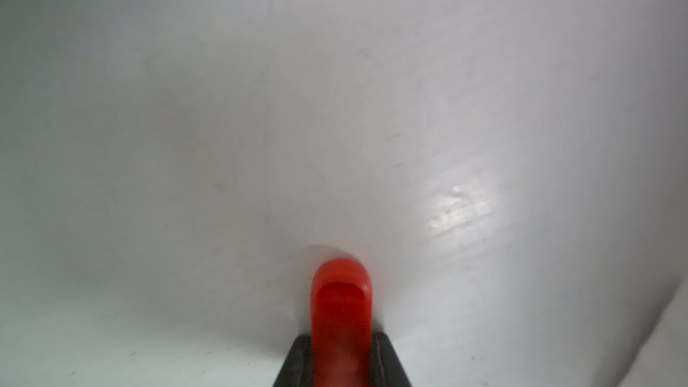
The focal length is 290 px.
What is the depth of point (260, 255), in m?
0.082
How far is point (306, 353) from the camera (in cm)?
8.4
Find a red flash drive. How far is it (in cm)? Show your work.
Pixel: (342, 287)
Edges: (312, 345), (370, 345)
Size in the image = 370 − 312 = 58 px
Real size ≈ 1.6 cm
Depth = focal length × real size / size in the image = 290 × 1.6 / 58 = 8.0 cm
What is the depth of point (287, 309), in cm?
8.9
